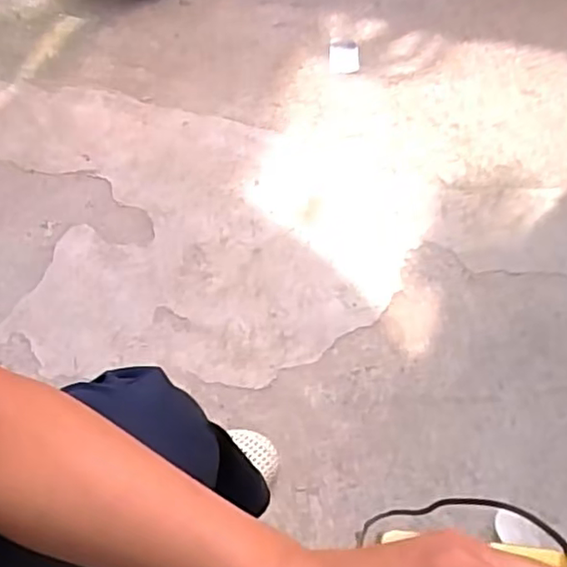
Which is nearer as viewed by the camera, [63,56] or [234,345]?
[234,345]

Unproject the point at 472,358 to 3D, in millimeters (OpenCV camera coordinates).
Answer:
(274, 114, 1039)

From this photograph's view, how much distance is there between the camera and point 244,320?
101.7 cm

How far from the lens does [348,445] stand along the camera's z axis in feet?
3.067

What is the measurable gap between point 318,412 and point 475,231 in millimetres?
454

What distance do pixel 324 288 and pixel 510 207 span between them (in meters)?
0.390

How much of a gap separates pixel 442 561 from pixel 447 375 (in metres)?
0.763

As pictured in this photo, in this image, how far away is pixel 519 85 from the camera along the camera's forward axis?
140.8cm

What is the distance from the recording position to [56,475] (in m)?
0.310

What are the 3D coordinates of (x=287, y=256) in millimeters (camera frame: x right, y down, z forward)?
(-3, -48, 1095)

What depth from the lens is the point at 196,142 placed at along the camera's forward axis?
1.222 metres

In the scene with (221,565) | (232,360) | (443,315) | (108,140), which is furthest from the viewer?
(108,140)

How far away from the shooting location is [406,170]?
1.238 m

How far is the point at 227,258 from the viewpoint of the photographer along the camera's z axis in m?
1.080

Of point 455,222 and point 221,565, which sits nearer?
point 221,565

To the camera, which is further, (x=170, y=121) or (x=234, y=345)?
(x=170, y=121)

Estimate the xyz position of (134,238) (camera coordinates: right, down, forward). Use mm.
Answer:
(-273, -82, 1095)

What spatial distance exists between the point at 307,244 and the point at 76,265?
0.403m

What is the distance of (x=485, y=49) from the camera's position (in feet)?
4.811

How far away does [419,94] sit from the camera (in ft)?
4.528

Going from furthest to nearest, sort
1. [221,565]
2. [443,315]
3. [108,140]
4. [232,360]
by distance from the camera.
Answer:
[108,140] > [443,315] > [232,360] > [221,565]

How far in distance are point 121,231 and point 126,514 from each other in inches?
33.68

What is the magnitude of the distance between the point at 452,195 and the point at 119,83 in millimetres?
700
